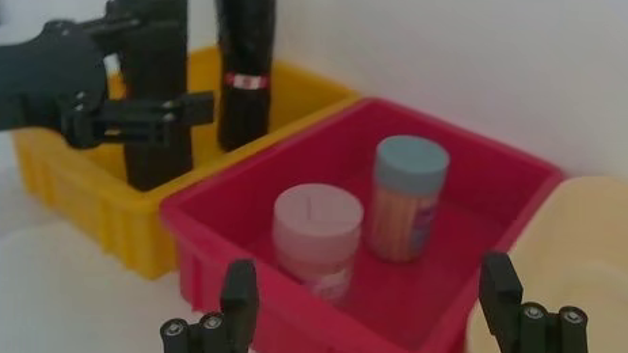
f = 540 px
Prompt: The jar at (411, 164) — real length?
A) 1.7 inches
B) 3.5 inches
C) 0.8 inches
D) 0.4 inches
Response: B

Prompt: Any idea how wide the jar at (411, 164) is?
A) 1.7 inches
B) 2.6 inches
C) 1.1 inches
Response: A

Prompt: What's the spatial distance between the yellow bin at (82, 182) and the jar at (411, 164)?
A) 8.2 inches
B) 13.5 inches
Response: A

